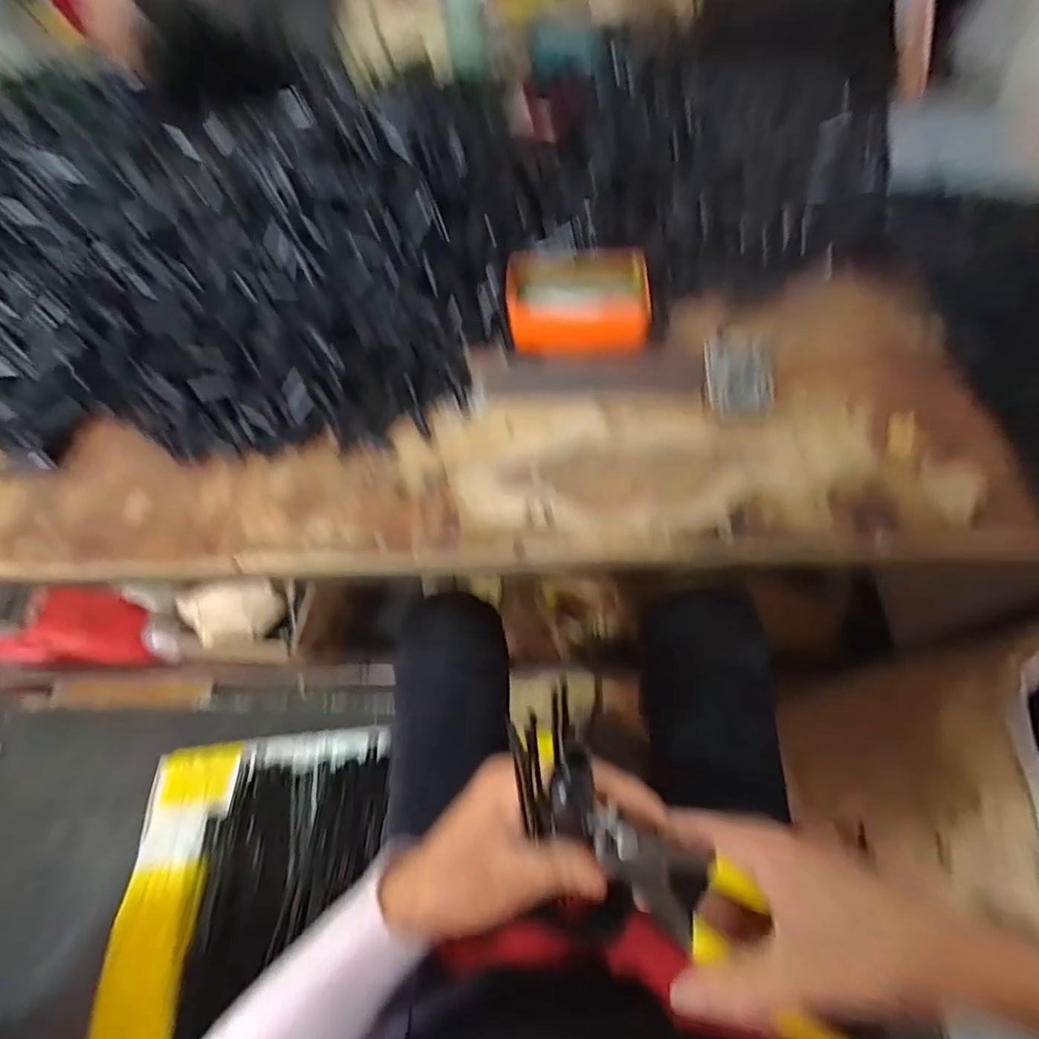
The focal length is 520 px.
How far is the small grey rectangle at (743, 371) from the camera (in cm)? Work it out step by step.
Edge pixels: (737, 338), (737, 415)
Actual size ≈ 7.6 cm
Size in the image = 415 - 338 = 77 px
Depth = focal length · actual size / size in the image = 520 · 7.6 / 77 = 51.3 cm
